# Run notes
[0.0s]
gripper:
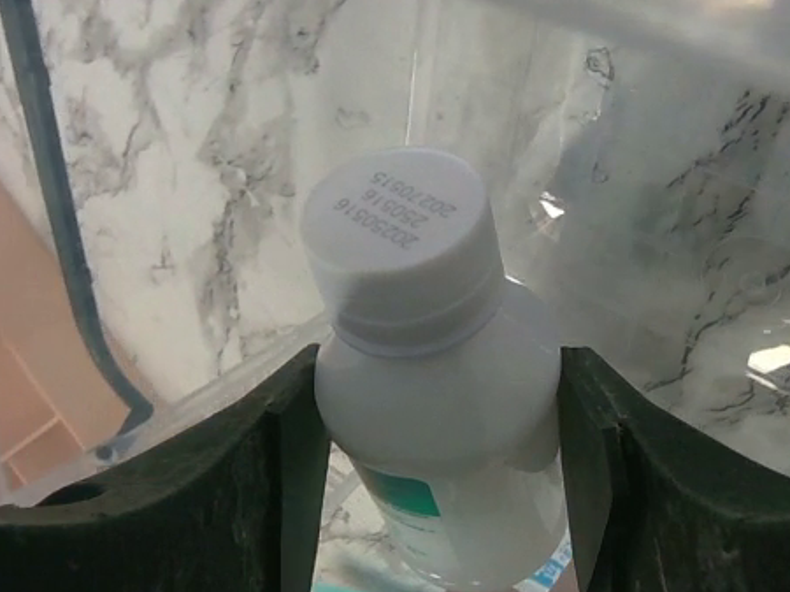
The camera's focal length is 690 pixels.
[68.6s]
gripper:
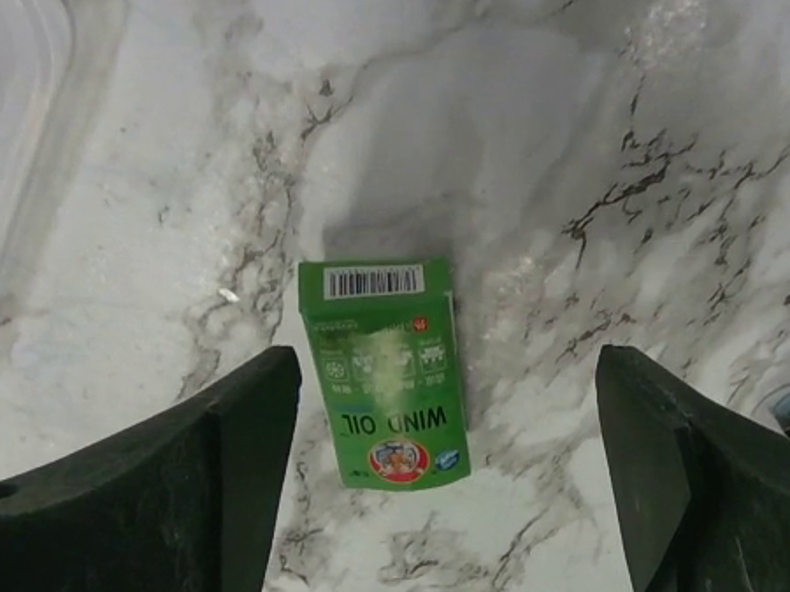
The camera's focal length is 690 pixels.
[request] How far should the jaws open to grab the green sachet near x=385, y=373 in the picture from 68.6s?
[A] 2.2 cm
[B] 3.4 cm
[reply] B
